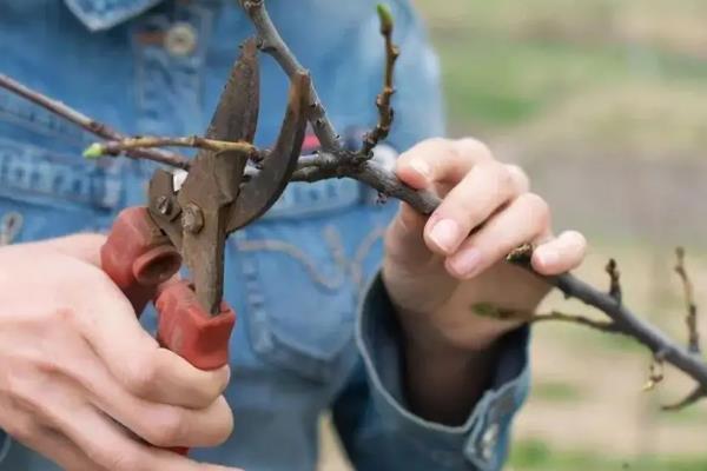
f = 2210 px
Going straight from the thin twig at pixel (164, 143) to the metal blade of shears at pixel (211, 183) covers 94 mm.
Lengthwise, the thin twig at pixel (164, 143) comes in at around 60 mm.
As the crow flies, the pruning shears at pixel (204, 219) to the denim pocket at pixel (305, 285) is 290 mm.
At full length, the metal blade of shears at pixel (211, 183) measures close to 106 mm.
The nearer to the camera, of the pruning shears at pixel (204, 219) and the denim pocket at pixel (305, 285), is the pruning shears.
